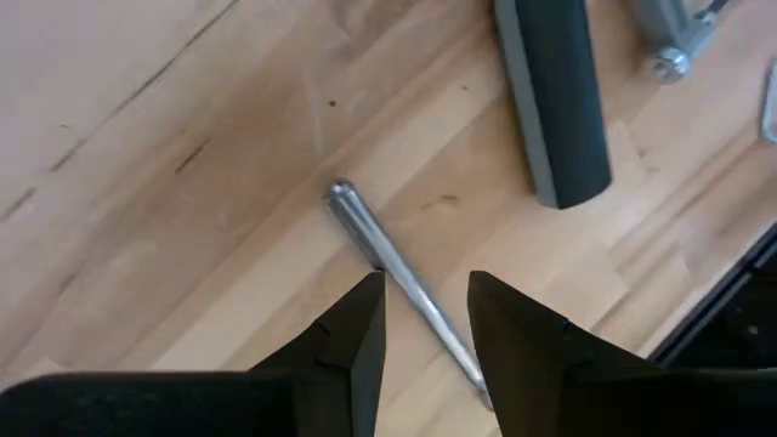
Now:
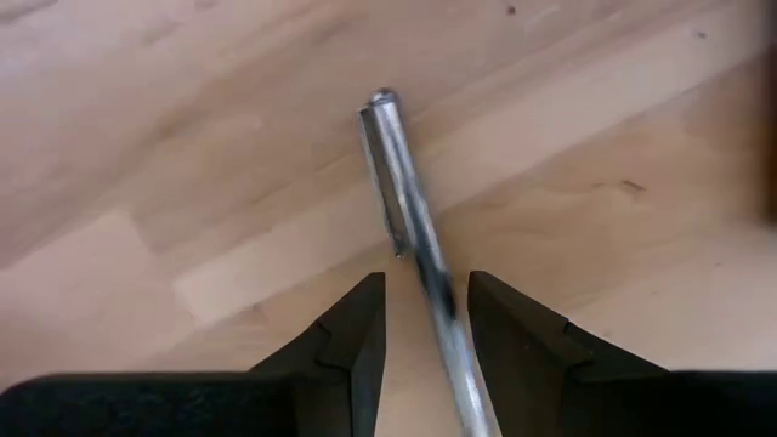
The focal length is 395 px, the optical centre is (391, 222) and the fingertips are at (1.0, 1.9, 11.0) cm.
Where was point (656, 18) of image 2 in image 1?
[433, 84]
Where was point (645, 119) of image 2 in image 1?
[445, 152]
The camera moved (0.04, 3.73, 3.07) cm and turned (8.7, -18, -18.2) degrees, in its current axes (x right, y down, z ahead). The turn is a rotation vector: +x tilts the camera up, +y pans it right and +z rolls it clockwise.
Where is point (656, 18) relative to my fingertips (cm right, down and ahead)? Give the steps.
Match in image 1: (433, 84)
Lens distortion: small
Corrected for the turn = (433, 84) rotated by (-8.7, 18, 18.2) degrees = (597, 179)
Disparity in y = 179 - 18 = 161 px
Pixels from centre = 179 - 222 = -43 px
Depth = (focal length * move down - pixels from centre * move ahead) / disparity = (395 * 3.73 - (-43) * 3.07) / 161 = (1473.35 - (-132.01)) / 161 = 1605.36 / 161 = 10.0 cm
Right of the camera = (x - centre x) * depth / focal length = (656 - 391) * 10.0 / 395 = 6.7 cm
Down from the camera = (y - centre y) * depth / focal length = (18 - 222) * 10.0 / 395 = -5.2 cm
Offset = (right, down, depth) - fingertips = (6.7, -5.2, 10.0) - (1.0, 1.9, 11.0) = (5.7, -7.1, -1.0) cm
Would the fingertips close on that exact spot? no
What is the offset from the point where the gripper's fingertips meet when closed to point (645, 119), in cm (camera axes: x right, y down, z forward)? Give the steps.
Match in image 1: (445, 152)
Lens distortion: small
Corrected for the turn = (445, 152) rotated by (-8.7, 18, 18.2) degrees = (590, 251)
Disparity in y = 251 - 119 = 132 px
Pixels from centre = 251 - 222 = 29 px
Depth = (focal length * move down - pixels from centre * move ahead) / disparity = (395 * 3.73 - 29 * 3.07) / 132 = (1473.35 - 89.03) / 132 = 1384.32 / 132 = 10.5 cm
Right of the camera = (x - centre x) * depth / focal length = (645 - 391) * 10.5 / 395 = 6.8 cm
Down from the camera = (y - centre y) * depth / focal length = (119 - 222) * 10.5 / 395 = -2.7 cm
Offset = (right, down, depth) - fingertips = (6.8, -2.7, 10.5) - (1.0, 1.9, 11.0) = (5.8, -4.6, -0.5) cm
Would the fingertips close on that exact spot? no
